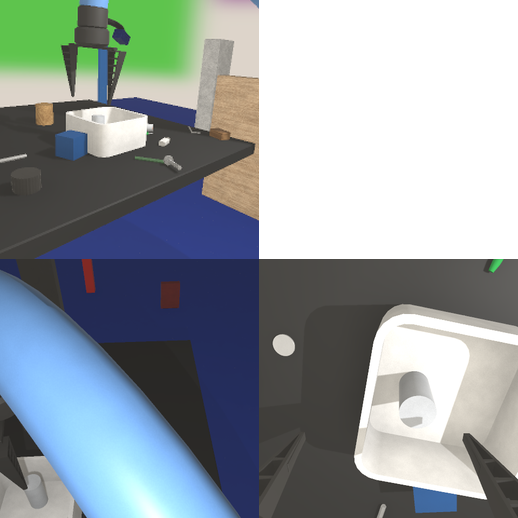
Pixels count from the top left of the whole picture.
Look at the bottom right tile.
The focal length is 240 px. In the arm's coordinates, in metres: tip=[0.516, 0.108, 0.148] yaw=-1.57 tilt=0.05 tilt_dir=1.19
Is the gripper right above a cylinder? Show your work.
Cylinder: pixel (416, 400)
Going straight down, the gripper lands at: (388, 385)
Error right in the picture ≈ 0.023 m
Error up in the picture ≈ 0.012 m (measured parallel to the ground, though from here the point appears below the landing spot)
Picture right, in the arm's axes = (cos(yaw), sin(yaw)) = (cos(-1.57), sin(-1.57)) = (0.001, -1.000)
Picture up, in the arm's axes = (-sin(yaw), cos(yaw)) = (1.000, 0.001)
Move = error right · picture right + error up · picture up = 0.023 · (0.001, -1.000) + 0.012 · (1.000, 0.001) = (0.012, -0.023) m
New position = tip + move = (0.516, 0.108) + (0.012, -0.023) = (0.528, 0.085) m
Distance to move = √(0.012² + (-0.023)²) = 0.026 m
Lined up (within 0.02 m)? 0.026 ≥ 0.02, so no
